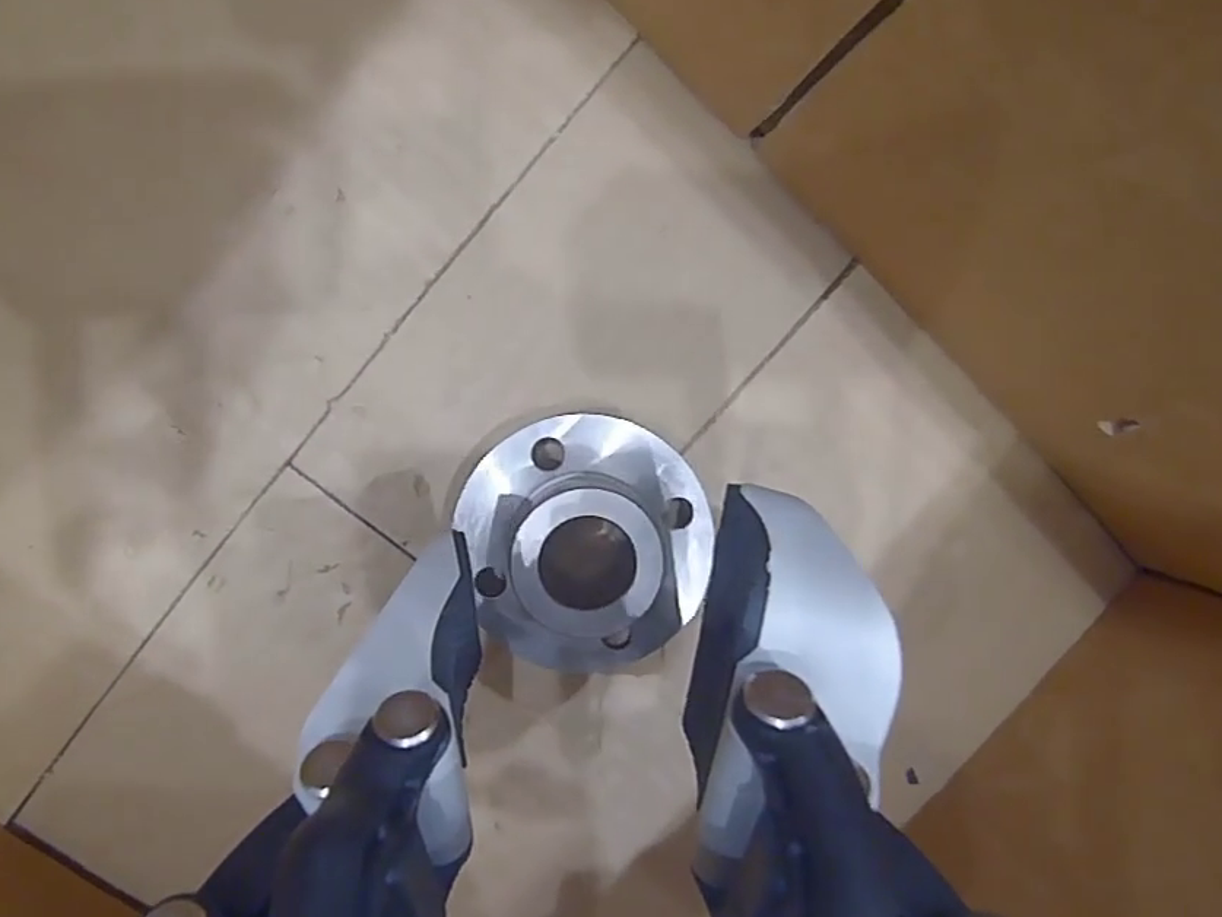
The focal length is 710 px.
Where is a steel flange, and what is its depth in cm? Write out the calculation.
Pixel: (586, 558)
Opposite edges: (553, 417), (623, 666)
Apparent size = sqrt((623 - 553)**2 + (666 - 417)**2) = 259 px
True size ~ 5.3 cm
Distance from the camera = focal length * true size / apparent size = 710 * 5.3 / 259 = 14.5 cm
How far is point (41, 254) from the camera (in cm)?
13.1
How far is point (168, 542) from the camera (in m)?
0.146
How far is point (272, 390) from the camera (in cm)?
14.2
